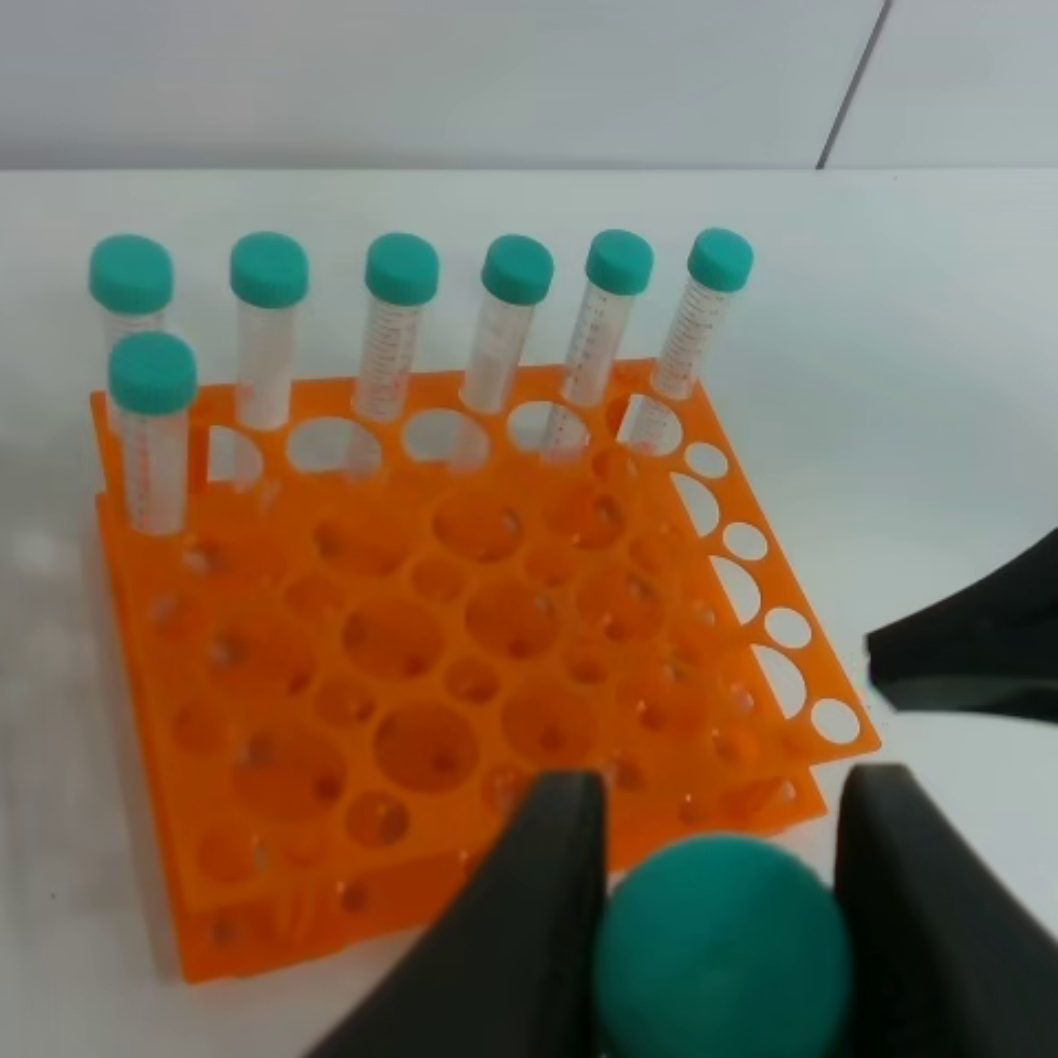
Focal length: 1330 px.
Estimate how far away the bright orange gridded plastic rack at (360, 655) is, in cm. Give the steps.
Real size ≈ 20.6 cm
Opposite edges: (132, 691), (789, 568)
Apparent size = √((789 − 132)² + (691 − 568)²) = 668 px
Distance from the camera = focal length × real size ÷ apparent size = 1330 × 20.6 ÷ 668 = 41.0 cm
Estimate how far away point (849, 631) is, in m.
0.516
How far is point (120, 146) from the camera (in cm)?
54.7
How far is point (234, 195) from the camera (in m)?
0.558
